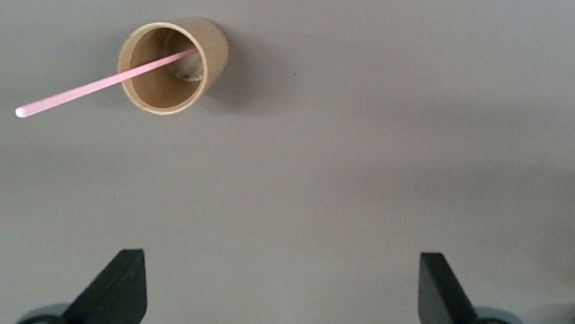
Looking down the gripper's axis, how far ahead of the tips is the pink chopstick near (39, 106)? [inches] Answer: 6.4 inches
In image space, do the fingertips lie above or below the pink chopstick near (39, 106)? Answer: below
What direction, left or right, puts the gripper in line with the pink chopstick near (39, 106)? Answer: left
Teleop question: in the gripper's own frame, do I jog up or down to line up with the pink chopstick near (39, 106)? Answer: up
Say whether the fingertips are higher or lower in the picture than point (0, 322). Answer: higher
